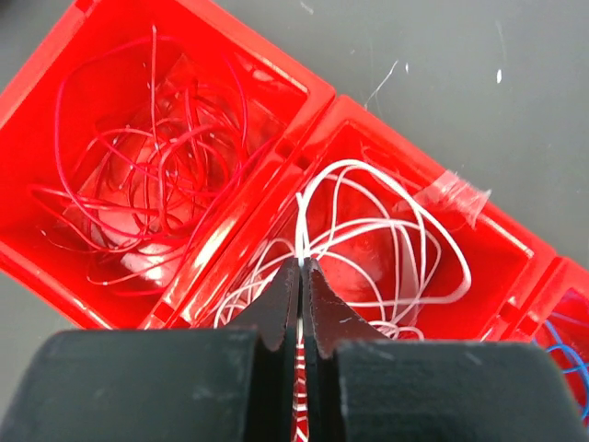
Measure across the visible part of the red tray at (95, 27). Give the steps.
Real size: about 12.3 cm
Edge pixels: (20, 71), (238, 230)
Size in the image = sqrt((238 - 20)^2 + (230 - 71)^2) = 270 px
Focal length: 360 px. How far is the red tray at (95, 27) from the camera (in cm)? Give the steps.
Depth = focal length * real size / size in the image = 360 * 12.3 / 270 = 16.4 cm
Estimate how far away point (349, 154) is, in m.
0.179
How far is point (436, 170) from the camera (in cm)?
15.6
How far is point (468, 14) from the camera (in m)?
0.240
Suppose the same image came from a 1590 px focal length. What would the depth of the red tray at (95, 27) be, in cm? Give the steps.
Depth = focal length * real size / size in the image = 1590 * 12.3 / 270 = 72.4 cm
